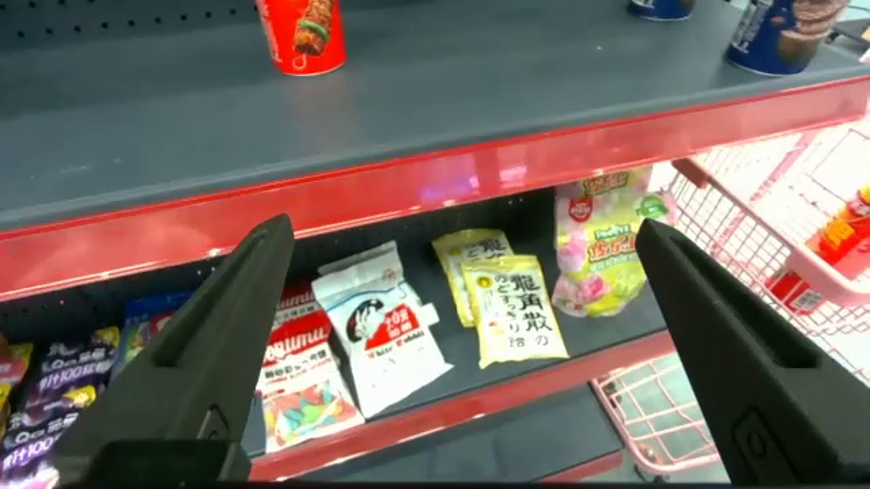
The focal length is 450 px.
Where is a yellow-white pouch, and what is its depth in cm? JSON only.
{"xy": [518, 326], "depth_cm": 66.7}
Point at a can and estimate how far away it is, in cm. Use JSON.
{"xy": [301, 21], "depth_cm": 35.4}
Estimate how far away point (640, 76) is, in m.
0.372
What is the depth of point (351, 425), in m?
0.589
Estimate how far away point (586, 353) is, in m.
0.664
